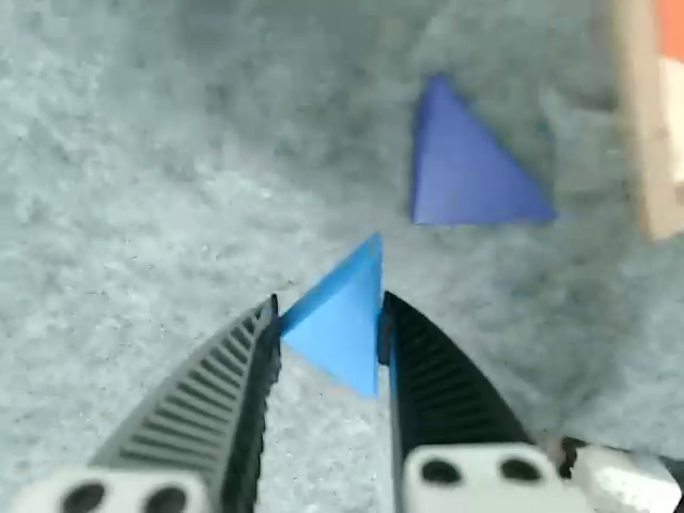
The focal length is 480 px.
depth order the spot at (19, 292) vs the spot at (190, 460) - farther: The spot at (19, 292)
line length the spot at (202, 119) to the spot at (19, 292): 3.5 inches
the spot at (611, 305) camera range: 7.4 inches
the spot at (524, 42) observed depth: 5.3 inches
viewer distance to the spot at (344, 168): 5.9 inches
depth to the spot at (202, 119): 5.4 inches
the spot at (524, 42) / the spot at (190, 460) distance: 5.2 inches
distance camera to the spot at (65, 140): 5.4 inches
